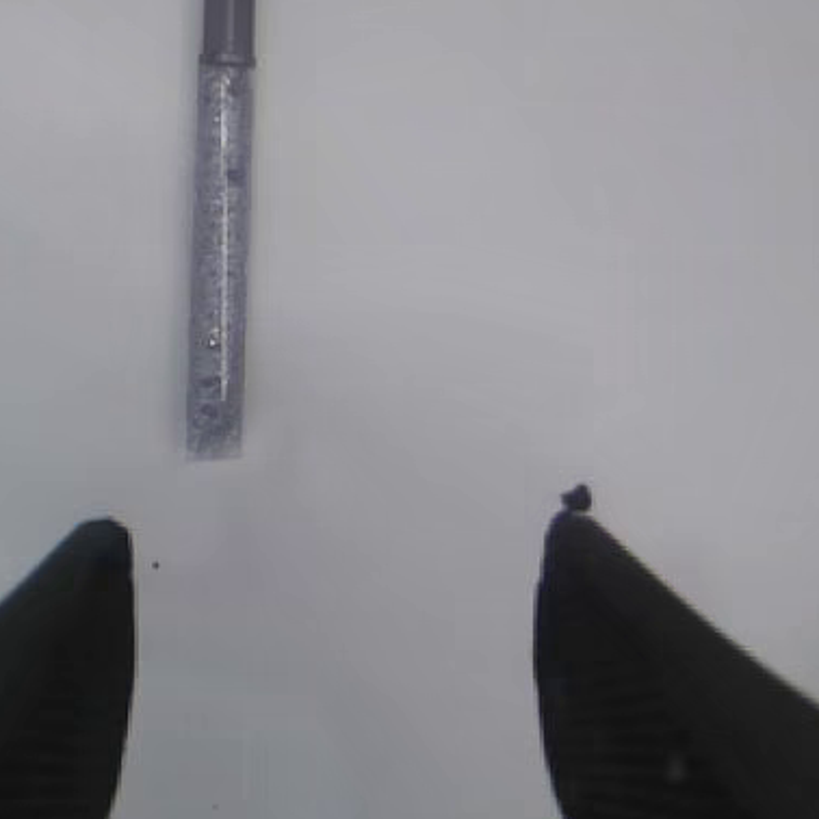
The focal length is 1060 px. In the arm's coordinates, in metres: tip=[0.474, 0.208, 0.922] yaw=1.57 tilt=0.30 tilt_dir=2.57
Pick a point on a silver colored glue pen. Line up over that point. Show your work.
Silver colored glue pen: pixel (226, 40)
Spot straight below the gripper: (234, 388)
Gap right in the image ≈ -0.002 m
Gap up in the image ≈ 0.084 m
Image right, in the arm's axes = (cos(yaw), sin(yaw)) = (cos(1.57), sin(1.57)) = (0.001, 1.000)
Image up, in the arm's axes = (-sin(yaw), cos(yaw)) = (-1.000, 0.001)
Move = gap right × image right + gap up × image up = -0.002 × (0.001, 1.000) + 0.084 × (-1.000, 0.001) = (-0.084, -0.002) m
Goal = tip + move = (0.474, 0.208) + (-0.084, -0.002) = (0.390, 0.206) m
Distance to move = √((-0.084)² + (-0.002)²) = 0.084 m
Lined up to begin with (within 0.02 m)? 0.084 ≥ 0.02, so no
